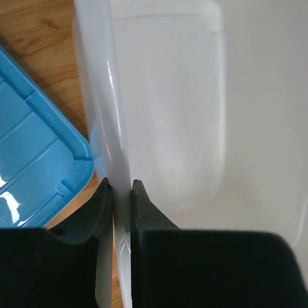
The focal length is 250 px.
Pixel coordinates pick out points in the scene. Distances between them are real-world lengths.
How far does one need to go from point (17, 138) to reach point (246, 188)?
0.299 metres

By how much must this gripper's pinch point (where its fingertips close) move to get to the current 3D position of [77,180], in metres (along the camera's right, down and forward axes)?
(-0.079, 0.015, 0.159)

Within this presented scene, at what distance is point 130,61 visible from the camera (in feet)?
0.959

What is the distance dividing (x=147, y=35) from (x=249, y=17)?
0.116m

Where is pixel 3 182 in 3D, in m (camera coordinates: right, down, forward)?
(-0.177, 0.033, 0.280)

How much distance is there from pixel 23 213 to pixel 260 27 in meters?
0.352

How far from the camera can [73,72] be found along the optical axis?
0.278 meters

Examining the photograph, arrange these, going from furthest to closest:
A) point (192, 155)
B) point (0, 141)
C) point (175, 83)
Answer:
point (192, 155)
point (175, 83)
point (0, 141)

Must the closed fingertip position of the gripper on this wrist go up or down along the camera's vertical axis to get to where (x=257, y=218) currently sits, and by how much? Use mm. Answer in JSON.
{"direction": "down", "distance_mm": 63}

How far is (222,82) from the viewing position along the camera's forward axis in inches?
13.34

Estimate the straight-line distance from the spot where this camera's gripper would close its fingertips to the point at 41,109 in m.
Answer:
0.179

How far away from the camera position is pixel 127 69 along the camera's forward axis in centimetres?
29.4

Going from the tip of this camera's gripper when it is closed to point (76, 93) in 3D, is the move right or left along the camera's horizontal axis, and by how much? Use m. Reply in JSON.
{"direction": "left", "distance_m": 0.074}

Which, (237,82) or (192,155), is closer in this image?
(237,82)

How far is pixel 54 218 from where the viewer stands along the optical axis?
0.319 meters

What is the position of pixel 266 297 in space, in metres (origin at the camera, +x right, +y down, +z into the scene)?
(0.013, 0.017, 0.030)

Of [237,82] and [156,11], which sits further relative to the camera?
[237,82]

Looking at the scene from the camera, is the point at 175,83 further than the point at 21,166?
Yes

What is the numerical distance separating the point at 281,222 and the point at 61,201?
0.875 ft

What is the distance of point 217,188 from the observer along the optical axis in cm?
38.3

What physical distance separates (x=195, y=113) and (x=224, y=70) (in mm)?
67

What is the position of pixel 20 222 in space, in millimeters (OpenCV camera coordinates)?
(-168, 86, 301)

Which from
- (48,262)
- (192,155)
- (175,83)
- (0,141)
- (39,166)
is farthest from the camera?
(192,155)

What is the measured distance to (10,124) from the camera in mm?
265

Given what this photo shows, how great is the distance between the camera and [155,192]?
0.350m

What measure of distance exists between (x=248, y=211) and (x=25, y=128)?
0.297 metres

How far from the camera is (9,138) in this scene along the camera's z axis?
0.882 feet
